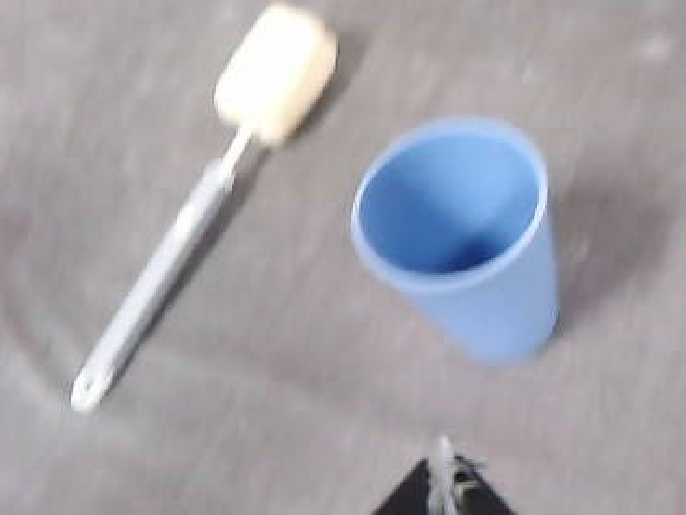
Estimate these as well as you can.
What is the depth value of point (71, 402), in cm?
It's roughly 50.9 centimetres from the lens.
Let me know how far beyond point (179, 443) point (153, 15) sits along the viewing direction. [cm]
That's about 20.5 centimetres.
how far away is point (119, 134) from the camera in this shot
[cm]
Depth: 61.3 centimetres.
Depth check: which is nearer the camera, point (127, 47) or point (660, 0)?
Going with point (660, 0).
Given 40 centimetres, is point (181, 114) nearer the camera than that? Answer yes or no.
No.
